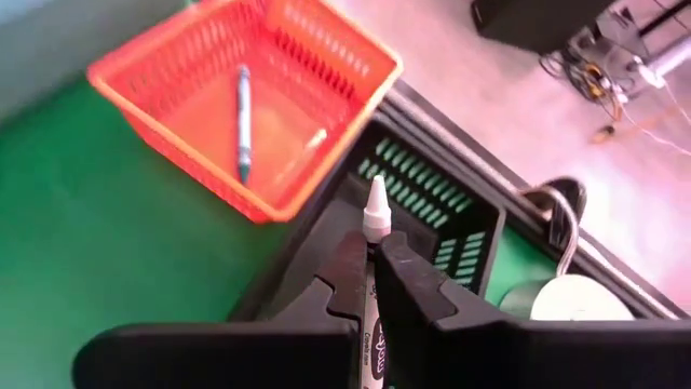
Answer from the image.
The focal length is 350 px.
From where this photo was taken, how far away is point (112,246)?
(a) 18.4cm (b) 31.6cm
(a) 18.4cm
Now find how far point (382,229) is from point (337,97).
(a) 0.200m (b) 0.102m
(a) 0.200m
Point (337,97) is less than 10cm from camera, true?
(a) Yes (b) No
(b) No
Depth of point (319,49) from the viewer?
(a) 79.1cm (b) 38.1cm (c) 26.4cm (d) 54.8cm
(c) 26.4cm
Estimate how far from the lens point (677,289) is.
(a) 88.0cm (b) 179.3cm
(b) 179.3cm
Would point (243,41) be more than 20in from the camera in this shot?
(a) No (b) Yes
(a) No
